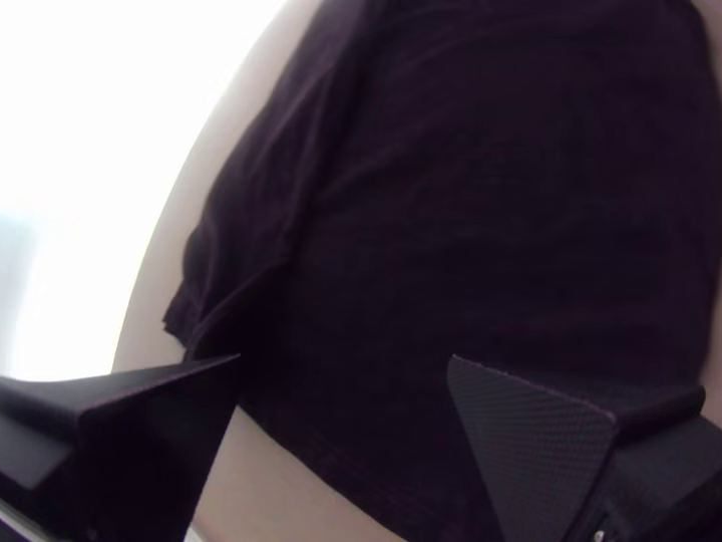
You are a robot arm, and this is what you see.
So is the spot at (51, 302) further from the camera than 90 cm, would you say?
No.
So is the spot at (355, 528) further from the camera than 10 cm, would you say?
Yes.
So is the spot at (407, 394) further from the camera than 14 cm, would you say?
Yes.
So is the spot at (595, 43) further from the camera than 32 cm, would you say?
No.
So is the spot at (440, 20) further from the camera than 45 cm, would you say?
No.
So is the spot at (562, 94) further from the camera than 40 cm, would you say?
No.
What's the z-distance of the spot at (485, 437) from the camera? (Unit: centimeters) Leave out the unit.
8.2
